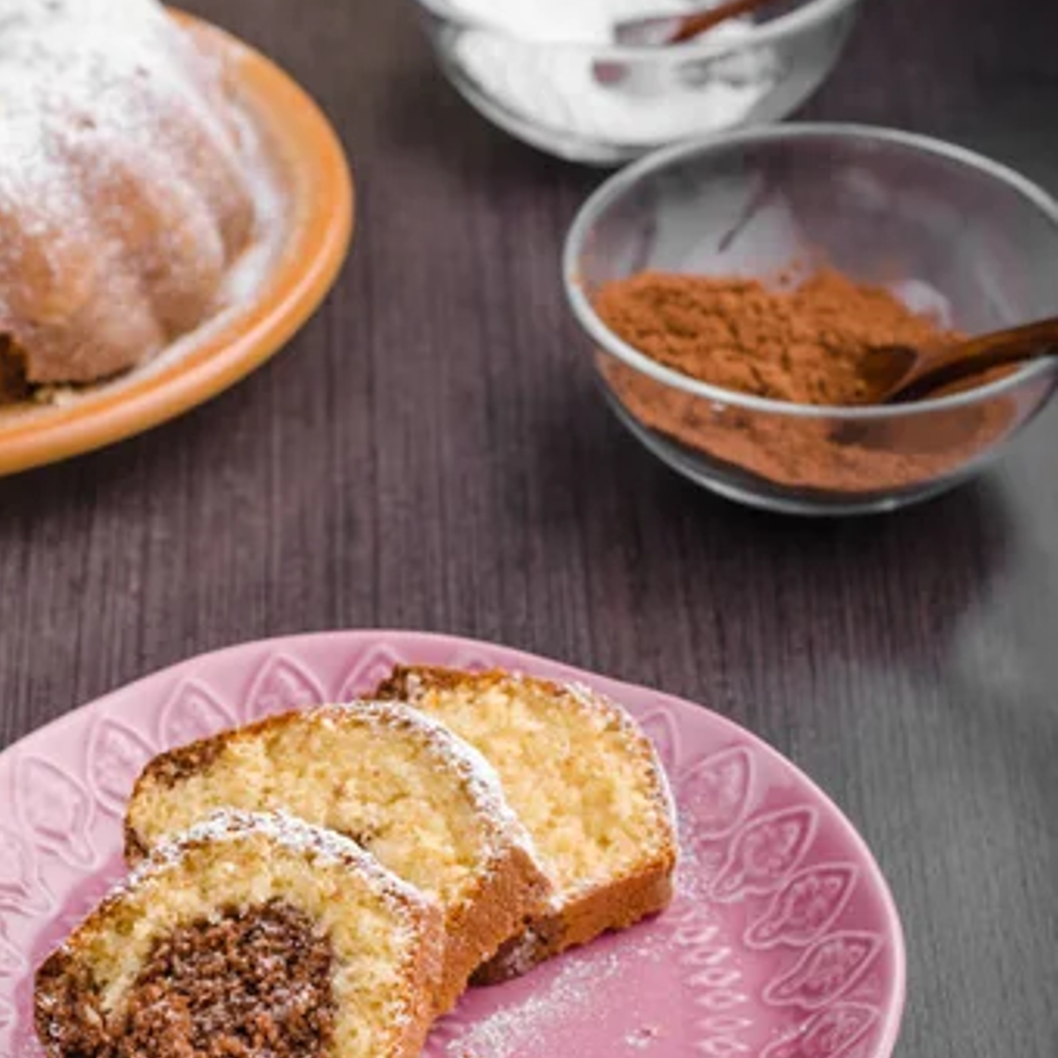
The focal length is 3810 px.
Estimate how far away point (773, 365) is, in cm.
88.7
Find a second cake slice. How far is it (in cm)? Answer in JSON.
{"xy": [371, 807], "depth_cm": 73.7}
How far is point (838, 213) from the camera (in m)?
0.97
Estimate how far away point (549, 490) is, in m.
0.92
